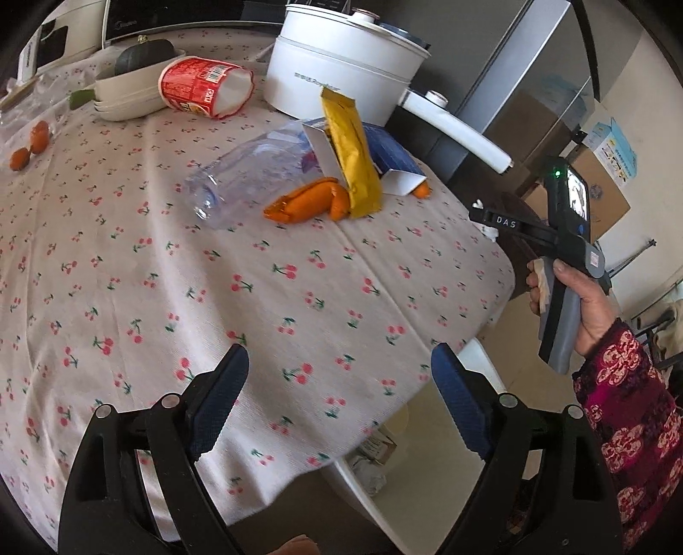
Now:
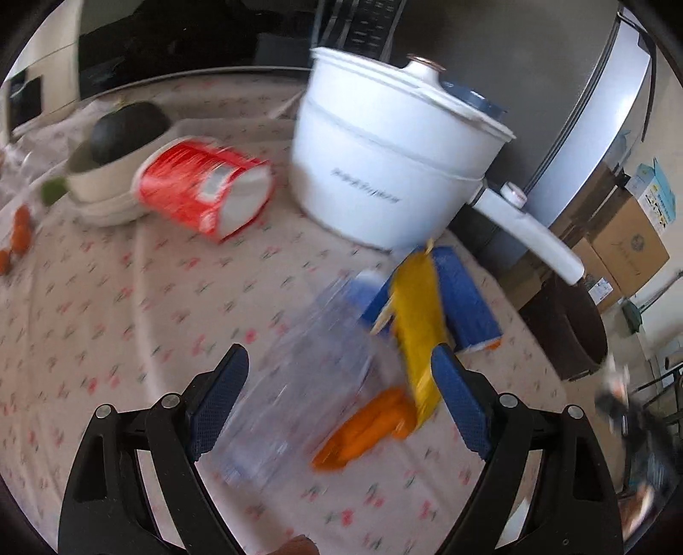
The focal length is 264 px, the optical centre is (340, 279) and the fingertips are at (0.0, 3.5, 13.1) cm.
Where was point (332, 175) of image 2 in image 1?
[293, 76]
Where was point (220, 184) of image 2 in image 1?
[219, 73]
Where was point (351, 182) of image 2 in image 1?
[305, 79]
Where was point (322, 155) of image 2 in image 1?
[287, 66]
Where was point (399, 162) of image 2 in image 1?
[339, 64]
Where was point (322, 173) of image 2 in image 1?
[287, 77]
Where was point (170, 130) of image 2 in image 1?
[179, 56]
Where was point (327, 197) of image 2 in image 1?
[289, 92]
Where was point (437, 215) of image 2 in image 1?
[374, 104]
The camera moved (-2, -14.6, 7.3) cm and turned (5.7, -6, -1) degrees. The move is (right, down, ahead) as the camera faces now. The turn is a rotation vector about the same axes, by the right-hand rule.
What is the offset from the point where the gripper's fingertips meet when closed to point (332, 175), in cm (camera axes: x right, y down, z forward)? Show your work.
Match in image 1: (293, 76)
Lens distortion: too large to triangulate
Estimated depth: about 22.9 cm
Right of the camera: about -0.8 cm
Down from the camera: about -9.5 cm
Offset = (right, down, depth) - fingertips = (-0.8, -9.5, 22.9) - (0.0, 3.5, 13.1) = (-0.8, -13.0, 9.8) cm
Would the fingertips close on that exact spot? no
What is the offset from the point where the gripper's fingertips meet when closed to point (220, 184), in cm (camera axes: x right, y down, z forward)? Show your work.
Match in image 1: (219, 73)
Lens distortion: too large to triangulate
Estimated depth: about 17.2 cm
Right of the camera: about -8.9 cm
Down from the camera: about -7.0 cm
Offset = (right, down, depth) - fingertips = (-8.9, -7.0, 17.2) - (0.0, 3.5, 13.1) = (-8.9, -10.5, 4.1) cm
Would the fingertips close on that exact spot? no
